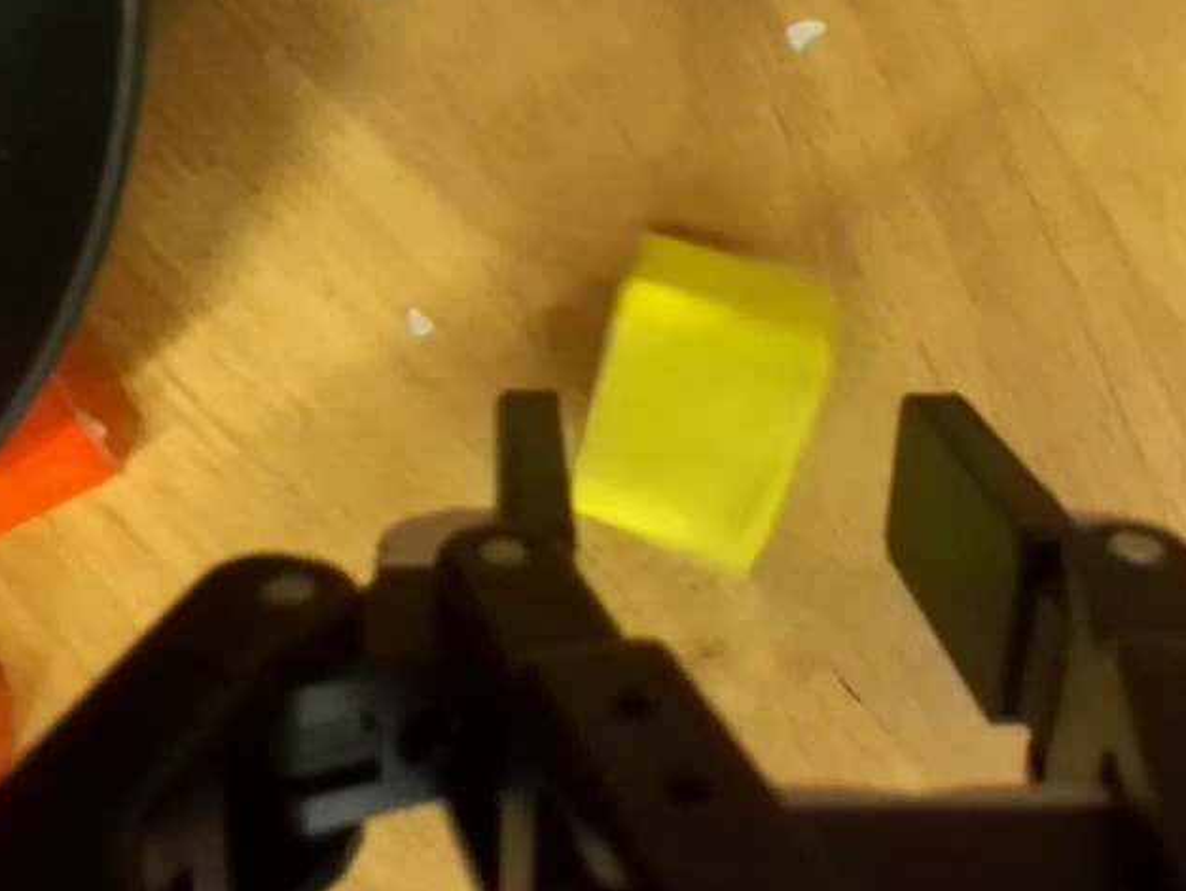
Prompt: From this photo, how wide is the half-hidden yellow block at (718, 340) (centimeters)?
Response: 2.8 cm or so.

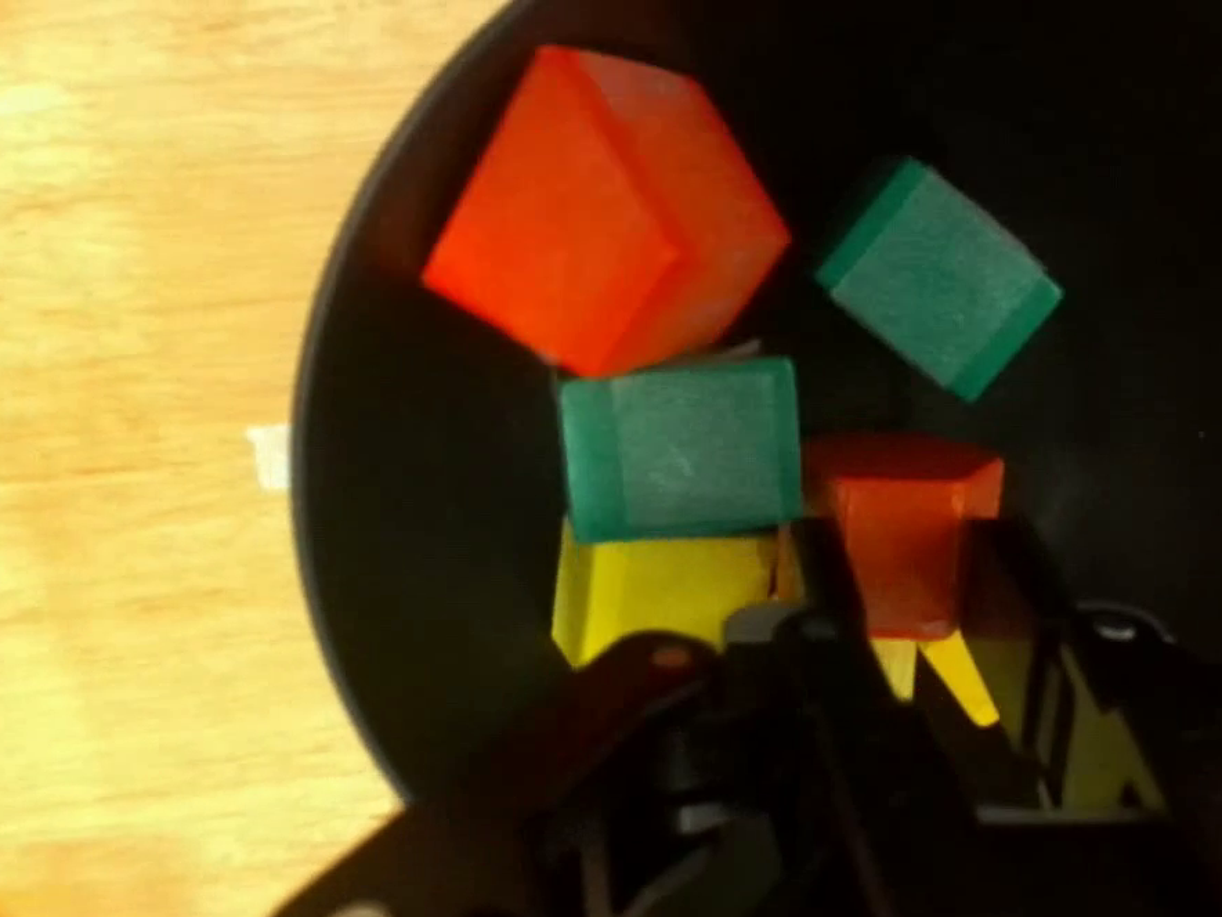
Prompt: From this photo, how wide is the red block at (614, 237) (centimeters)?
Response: 4.4 cm or so.

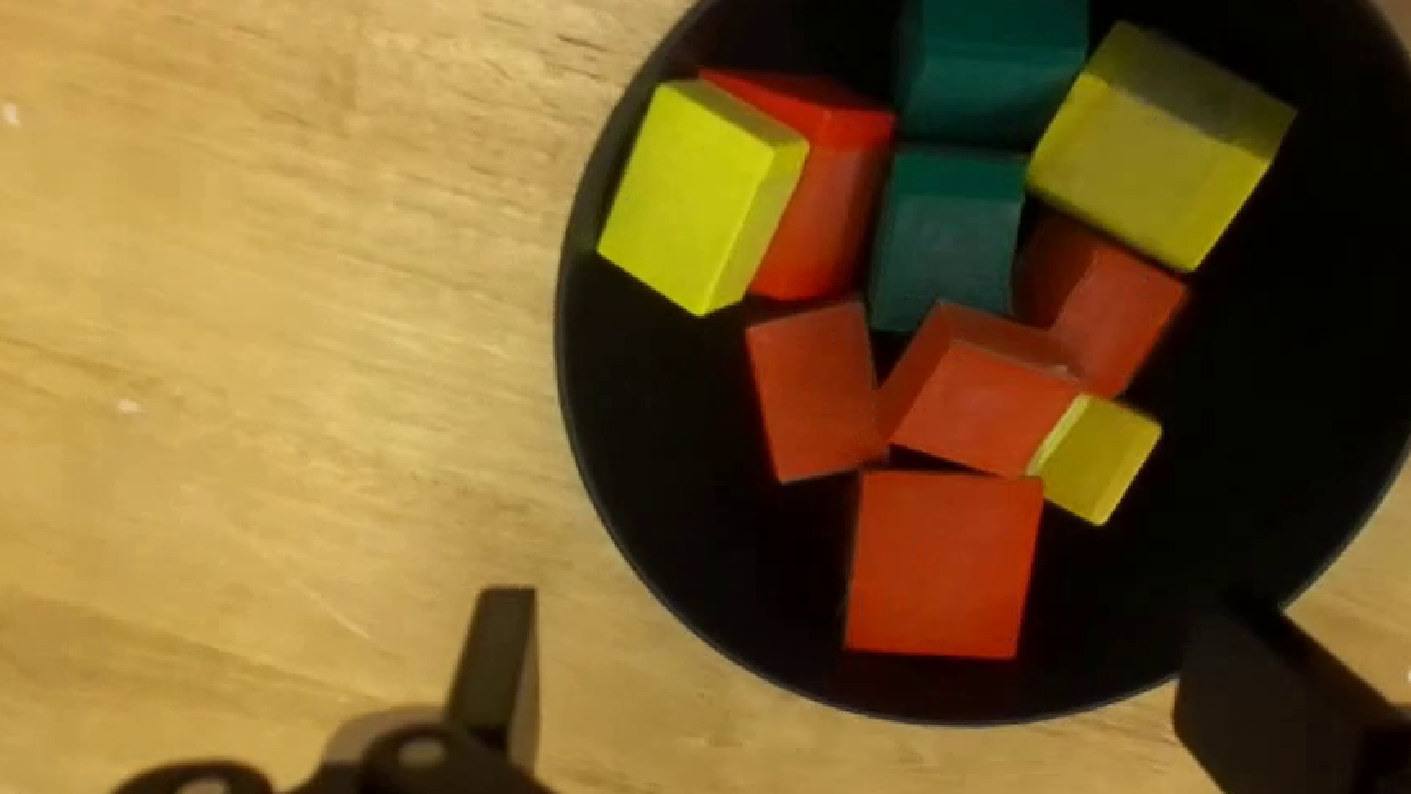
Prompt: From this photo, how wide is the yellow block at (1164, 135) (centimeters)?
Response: 4.1 cm or so.

